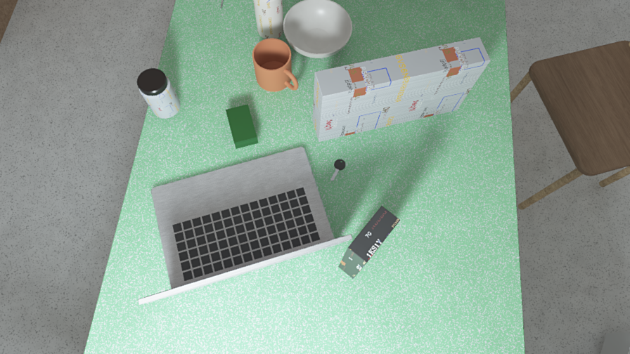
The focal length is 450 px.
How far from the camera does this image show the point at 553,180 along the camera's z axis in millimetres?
1907

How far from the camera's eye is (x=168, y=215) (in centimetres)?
86.5

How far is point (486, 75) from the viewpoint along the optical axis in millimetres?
1009

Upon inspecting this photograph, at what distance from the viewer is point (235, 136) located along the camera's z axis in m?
0.906

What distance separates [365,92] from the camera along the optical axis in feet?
2.594

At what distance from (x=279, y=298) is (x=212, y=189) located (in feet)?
0.819

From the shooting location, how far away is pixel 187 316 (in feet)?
2.672

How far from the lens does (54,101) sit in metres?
1.971

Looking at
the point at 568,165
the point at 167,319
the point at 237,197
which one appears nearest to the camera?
the point at 167,319

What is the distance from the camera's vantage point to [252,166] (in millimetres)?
906

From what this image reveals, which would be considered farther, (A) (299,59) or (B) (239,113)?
(A) (299,59)

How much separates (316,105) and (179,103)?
0.308 metres

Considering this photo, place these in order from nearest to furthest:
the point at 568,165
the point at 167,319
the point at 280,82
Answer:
the point at 167,319, the point at 280,82, the point at 568,165

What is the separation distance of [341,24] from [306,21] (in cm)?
8.2

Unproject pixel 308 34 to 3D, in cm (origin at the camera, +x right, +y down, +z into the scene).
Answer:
(-1.5, -33.0, 103.0)

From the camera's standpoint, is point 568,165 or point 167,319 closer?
point 167,319

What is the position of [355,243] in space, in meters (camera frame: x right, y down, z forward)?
(0.061, 0.101, 0.676)

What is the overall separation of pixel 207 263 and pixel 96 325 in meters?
0.221

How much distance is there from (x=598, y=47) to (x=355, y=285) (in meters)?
1.368

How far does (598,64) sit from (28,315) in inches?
88.72

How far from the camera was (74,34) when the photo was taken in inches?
82.40

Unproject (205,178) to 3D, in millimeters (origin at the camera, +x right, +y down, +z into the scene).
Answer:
(-219, 2, 894)

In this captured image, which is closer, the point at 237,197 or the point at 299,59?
the point at 237,197
